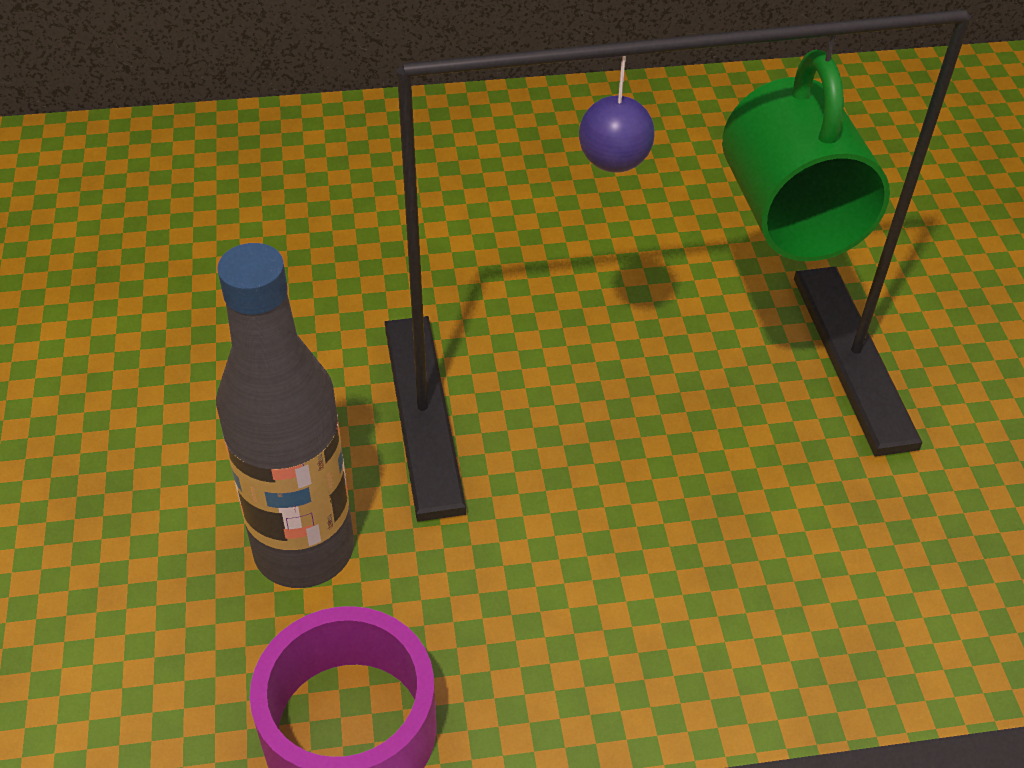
Please report the distance between the lens and the surface at 375,67.
Answer: 104.7 centimetres
Determine whether the mug at 794,142 or the surface at 650,103 is closer to the camera.
Answer: the mug at 794,142
Could you work out the distance between the ball at 616,134 and the bottle at 281,428?
Answer: 22.6 centimetres
is the surface at 505,82 nearer to camera compared to the surface at 337,763
Answer yes or no.
Answer: no
what depth is the bottle at 281,428 at
Answer: 64.8 centimetres
i need the depth for the ball at 616,134
Answer: 66.9 centimetres
Camera distance of the surface at 412,582?
Answer: 76.0 centimetres
